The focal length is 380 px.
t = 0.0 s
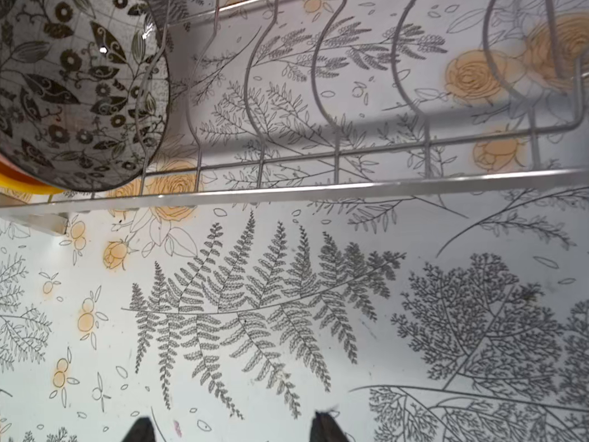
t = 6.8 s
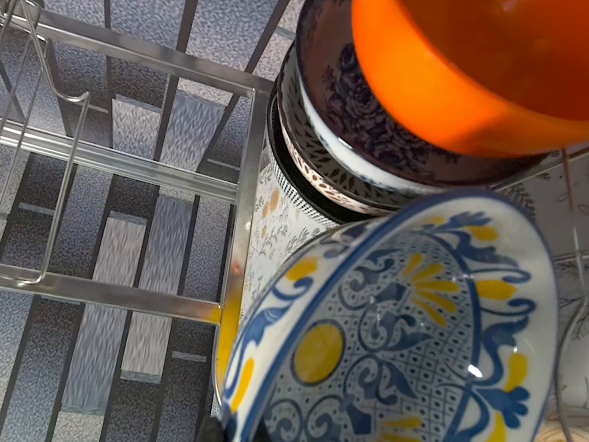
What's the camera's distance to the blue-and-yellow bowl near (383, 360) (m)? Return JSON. {"result_m": 0.158}
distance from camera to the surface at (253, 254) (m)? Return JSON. {"result_m": 0.240}
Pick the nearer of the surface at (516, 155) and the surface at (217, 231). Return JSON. {"result": "surface at (516, 155)"}
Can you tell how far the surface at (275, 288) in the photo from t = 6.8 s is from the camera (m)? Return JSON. {"result_m": 0.092}
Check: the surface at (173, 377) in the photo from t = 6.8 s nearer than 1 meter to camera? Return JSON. {"result": true}
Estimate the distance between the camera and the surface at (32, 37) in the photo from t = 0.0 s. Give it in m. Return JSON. {"result_m": 0.174}
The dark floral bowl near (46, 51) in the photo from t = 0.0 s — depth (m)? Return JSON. {"result_m": 0.181}
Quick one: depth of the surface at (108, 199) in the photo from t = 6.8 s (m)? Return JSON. {"result_m": 0.739}
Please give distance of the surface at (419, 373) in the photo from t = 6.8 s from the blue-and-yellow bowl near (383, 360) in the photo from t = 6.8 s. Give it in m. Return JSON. {"result_m": 0.014}
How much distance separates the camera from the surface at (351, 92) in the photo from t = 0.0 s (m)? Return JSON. {"result_m": 0.222}
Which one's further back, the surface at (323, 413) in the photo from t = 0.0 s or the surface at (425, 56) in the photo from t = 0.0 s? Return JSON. {"result": "surface at (425, 56) in the photo from t = 0.0 s"}
